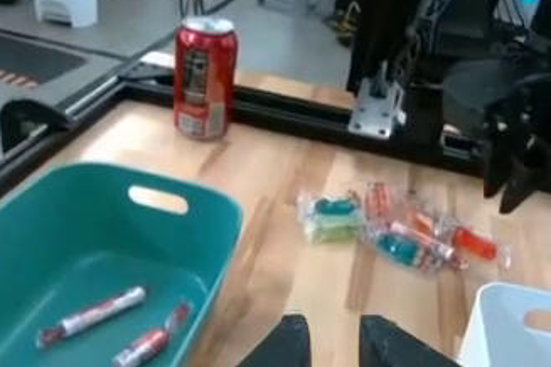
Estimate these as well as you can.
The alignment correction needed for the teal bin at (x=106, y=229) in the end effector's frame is 0.15 meters to the left and 0.08 meters down.
